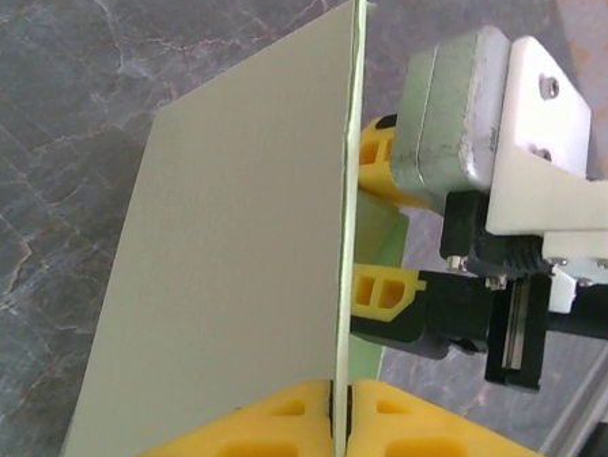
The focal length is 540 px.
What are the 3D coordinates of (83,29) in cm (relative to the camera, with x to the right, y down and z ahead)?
(-8.9, -8.1, 21.8)

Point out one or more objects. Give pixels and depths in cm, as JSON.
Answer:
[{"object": "paper box", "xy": [242, 276], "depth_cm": 14.2}]

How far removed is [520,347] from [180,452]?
0.408ft

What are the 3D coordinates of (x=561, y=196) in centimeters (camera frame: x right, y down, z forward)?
(5.5, -0.7, 11.0)

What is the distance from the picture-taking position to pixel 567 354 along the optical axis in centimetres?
46.9

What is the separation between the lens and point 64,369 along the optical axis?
7.94 inches

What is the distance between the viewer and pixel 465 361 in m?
0.365

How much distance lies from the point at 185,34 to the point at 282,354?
180 millimetres

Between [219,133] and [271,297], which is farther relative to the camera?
[219,133]

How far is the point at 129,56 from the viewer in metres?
0.230

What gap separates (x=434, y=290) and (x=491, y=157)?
0.068 metres

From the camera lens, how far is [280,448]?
0.069 metres

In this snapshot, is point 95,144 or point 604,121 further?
point 604,121

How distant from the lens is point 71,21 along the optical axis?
0.705 feet

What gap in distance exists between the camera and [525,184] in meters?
0.114

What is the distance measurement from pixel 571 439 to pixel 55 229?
17.69 inches

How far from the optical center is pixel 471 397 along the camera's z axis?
0.363m

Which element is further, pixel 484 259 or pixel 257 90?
pixel 257 90
